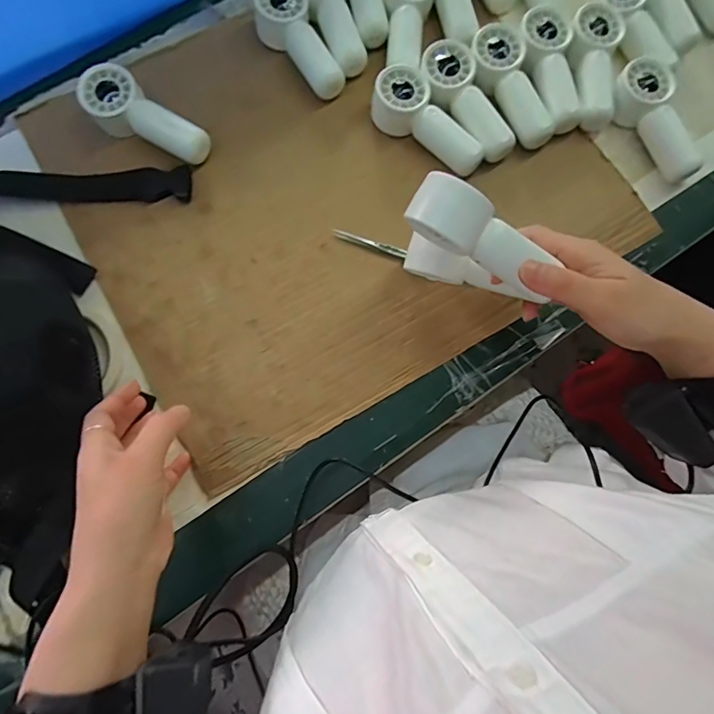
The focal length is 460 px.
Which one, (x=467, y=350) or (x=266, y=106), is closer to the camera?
(x=467, y=350)

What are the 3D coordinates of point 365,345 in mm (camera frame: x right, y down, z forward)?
(7, -9, 380)

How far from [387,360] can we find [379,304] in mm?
48

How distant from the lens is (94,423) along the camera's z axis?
300 mm

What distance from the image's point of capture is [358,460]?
36.1 cm

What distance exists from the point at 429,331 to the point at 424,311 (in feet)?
0.056

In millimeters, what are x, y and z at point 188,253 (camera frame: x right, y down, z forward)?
(-143, -88, 389)

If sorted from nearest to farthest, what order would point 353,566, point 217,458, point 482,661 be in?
point 482,661 → point 353,566 → point 217,458

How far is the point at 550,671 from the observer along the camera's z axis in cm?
17.8

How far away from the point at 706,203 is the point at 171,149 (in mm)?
474

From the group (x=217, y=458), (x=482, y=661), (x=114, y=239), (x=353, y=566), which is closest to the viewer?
(x=482, y=661)

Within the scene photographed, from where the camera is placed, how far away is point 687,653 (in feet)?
0.544

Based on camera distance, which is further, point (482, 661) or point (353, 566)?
point (353, 566)

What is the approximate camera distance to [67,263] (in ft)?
1.218

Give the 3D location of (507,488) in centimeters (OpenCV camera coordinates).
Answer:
(9.5, 8.2, 28.8)

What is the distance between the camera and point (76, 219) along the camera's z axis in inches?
15.38

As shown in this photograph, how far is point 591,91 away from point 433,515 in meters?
0.388

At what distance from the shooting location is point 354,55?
1.322ft

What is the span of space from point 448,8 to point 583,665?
50.0 cm

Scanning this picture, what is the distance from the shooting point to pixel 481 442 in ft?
1.450

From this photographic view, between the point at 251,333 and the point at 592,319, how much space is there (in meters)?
0.251

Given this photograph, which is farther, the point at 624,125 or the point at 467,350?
the point at 624,125

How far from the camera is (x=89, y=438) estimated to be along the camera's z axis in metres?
0.287
